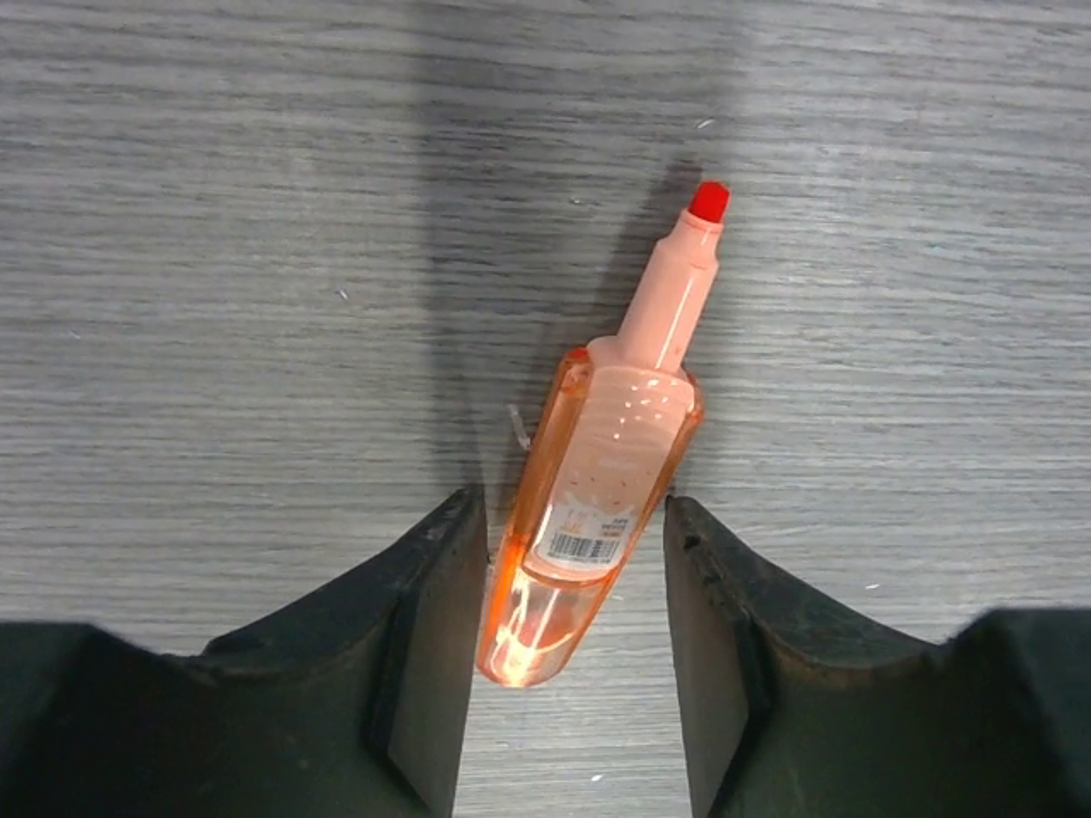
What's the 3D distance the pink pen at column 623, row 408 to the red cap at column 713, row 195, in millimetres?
37

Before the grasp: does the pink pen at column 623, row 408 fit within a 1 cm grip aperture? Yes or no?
No

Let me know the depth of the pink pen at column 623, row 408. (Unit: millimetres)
124

